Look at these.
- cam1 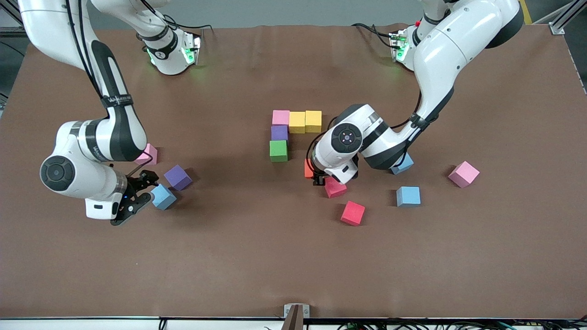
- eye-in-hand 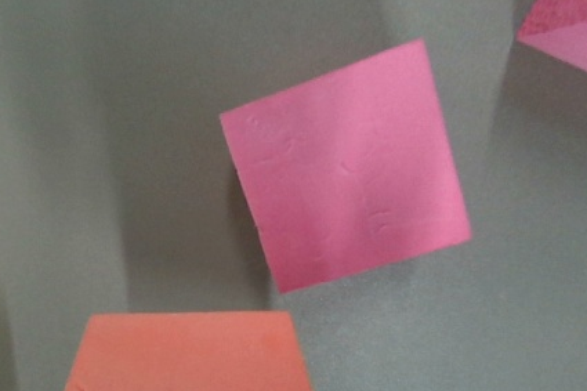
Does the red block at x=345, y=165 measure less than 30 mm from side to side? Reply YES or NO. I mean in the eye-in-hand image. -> NO.
